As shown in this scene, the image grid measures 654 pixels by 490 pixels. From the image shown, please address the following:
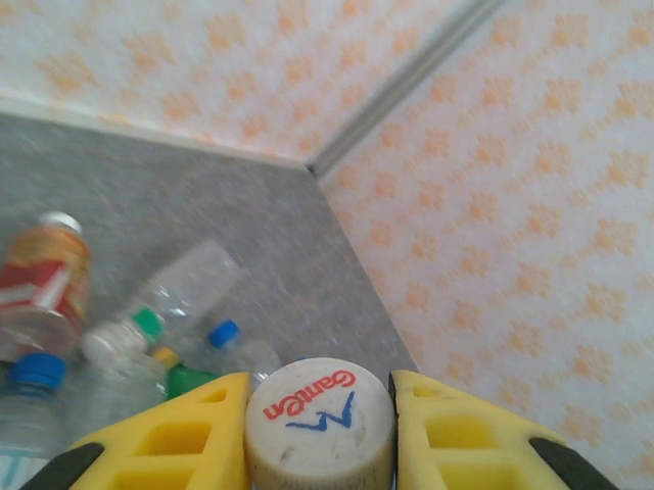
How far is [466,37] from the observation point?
2.178ft

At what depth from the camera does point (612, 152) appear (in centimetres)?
55.2

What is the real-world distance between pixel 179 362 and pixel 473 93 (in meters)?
0.61

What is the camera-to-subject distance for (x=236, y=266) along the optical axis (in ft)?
1.42

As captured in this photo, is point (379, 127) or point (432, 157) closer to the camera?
point (432, 157)

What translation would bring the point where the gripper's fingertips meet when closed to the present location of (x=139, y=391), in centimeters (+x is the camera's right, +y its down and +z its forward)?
(-13.6, 7.3, 20.1)

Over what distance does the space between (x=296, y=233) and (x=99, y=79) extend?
0.34m

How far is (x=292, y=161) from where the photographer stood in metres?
0.80

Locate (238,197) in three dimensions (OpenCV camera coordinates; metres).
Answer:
(-0.124, -0.072, 0.601)

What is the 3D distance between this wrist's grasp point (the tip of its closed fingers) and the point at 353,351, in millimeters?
501

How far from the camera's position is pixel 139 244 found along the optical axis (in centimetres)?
43.6

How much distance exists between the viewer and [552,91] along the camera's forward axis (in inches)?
23.42

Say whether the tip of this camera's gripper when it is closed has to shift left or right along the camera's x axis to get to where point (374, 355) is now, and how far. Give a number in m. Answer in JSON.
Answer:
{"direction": "right", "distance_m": 0.078}

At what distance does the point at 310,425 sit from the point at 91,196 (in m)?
0.44

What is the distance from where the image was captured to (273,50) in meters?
0.56

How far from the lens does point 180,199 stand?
0.52 m

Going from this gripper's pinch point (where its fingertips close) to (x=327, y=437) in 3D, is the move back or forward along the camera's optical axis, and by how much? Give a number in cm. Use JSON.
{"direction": "back", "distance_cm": 2.4}

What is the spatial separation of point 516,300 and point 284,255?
373 mm

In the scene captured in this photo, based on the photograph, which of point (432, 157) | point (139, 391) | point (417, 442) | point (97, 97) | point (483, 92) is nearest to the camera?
point (417, 442)

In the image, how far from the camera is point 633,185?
540 mm

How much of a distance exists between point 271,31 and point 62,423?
1.627ft

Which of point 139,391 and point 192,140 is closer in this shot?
point 139,391

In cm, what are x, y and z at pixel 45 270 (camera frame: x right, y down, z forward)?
(-20.2, 1.8, 29.1)

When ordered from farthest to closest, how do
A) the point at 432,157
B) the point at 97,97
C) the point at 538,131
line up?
the point at 432,157 → the point at 538,131 → the point at 97,97

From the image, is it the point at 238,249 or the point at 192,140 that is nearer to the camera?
the point at 238,249

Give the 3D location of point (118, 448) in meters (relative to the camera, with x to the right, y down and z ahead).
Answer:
(-0.032, 0.032, 0.062)

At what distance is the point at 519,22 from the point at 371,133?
297 millimetres
